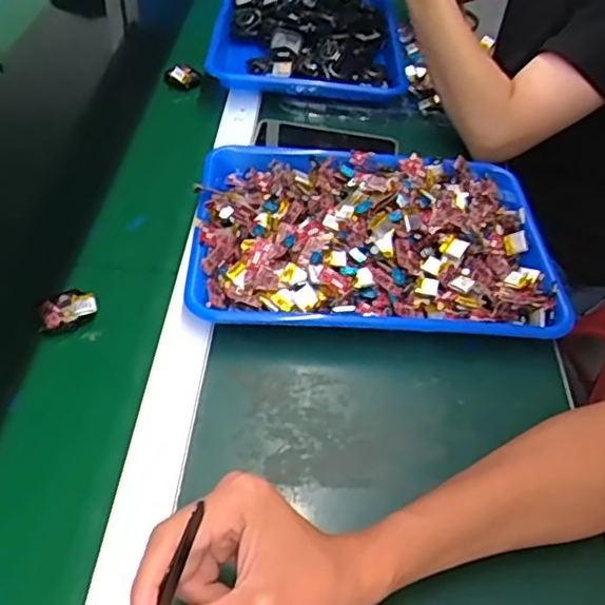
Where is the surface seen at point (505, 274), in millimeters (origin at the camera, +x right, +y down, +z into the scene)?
(189, -26, 604)

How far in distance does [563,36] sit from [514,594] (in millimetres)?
545

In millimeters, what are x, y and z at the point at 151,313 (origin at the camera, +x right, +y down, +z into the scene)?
(-130, 10, 556)

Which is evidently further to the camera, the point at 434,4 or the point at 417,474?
the point at 434,4

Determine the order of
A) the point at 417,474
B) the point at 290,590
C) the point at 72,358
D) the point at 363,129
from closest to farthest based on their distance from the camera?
the point at 290,590 → the point at 417,474 → the point at 72,358 → the point at 363,129

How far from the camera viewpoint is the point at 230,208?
1.874 feet

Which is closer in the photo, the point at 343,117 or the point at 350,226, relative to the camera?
the point at 350,226

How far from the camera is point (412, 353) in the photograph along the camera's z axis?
53.5 cm

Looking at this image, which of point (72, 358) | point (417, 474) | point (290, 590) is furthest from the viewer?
point (72, 358)

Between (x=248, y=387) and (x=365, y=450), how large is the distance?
0.103m

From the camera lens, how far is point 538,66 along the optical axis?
2.242ft

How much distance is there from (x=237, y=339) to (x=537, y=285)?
273mm

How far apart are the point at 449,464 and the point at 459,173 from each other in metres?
0.328

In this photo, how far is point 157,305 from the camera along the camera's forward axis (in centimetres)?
56.3

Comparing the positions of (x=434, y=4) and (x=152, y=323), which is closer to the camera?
(x=152, y=323)

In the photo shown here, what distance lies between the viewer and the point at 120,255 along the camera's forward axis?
1.931 feet

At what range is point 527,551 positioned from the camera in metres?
0.418

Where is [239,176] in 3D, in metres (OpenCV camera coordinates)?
(-0.066, -0.132, 0.677)

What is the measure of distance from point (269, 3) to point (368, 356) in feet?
1.963

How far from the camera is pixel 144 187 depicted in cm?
92.6

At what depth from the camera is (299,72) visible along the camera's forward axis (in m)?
0.793

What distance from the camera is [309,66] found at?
0.795 meters
